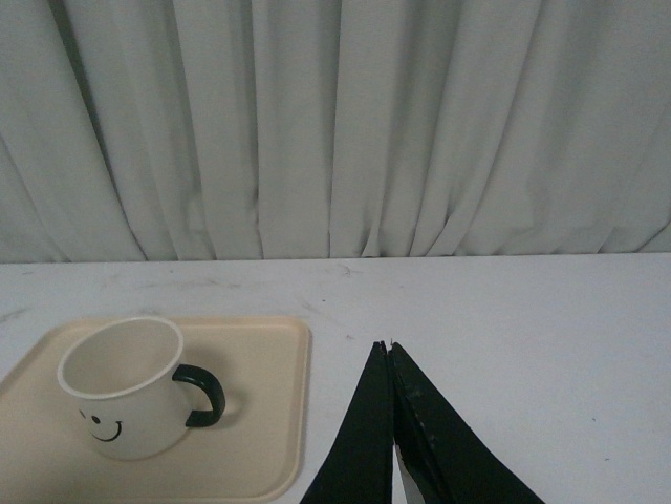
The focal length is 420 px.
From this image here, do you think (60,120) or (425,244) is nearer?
(60,120)

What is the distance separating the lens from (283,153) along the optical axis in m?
0.52

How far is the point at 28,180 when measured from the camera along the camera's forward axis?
526 mm

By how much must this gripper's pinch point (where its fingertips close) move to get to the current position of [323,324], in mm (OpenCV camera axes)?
(-23, 60, 406)

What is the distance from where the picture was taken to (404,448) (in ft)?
0.24

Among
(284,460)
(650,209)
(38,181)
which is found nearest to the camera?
(284,460)

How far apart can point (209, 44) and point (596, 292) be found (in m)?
0.56

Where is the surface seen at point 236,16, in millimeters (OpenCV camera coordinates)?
(-102, -247, 426)

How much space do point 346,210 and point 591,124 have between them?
318 mm

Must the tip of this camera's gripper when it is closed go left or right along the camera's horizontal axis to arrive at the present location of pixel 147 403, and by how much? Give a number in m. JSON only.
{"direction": "left", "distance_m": 0.150}

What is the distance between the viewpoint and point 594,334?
19.11 inches

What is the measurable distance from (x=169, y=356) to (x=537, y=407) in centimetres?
34.9

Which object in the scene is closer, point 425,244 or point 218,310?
point 218,310

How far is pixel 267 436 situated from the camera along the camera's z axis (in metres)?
0.37

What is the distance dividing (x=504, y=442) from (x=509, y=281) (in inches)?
10.47

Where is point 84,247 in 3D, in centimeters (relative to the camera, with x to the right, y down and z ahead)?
(-37.0, -1.4, 61.0)

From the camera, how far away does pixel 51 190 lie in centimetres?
54.0

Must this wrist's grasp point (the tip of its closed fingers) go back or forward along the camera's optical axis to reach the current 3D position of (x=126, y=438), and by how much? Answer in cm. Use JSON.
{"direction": "forward", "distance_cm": 22.3}

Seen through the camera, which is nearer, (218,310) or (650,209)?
(218,310)

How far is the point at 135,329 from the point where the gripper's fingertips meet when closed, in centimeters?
33.1

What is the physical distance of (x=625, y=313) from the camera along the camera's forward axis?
51.8cm

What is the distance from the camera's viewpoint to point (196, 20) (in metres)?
0.42

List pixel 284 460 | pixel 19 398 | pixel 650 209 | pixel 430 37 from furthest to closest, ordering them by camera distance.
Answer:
pixel 650 209 > pixel 430 37 > pixel 19 398 > pixel 284 460

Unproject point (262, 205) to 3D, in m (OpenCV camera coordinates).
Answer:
(-0.098, -0.069, 0.561)

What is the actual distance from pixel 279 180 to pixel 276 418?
29.4cm

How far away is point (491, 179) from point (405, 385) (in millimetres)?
518

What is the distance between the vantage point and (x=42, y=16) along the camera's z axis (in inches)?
16.92
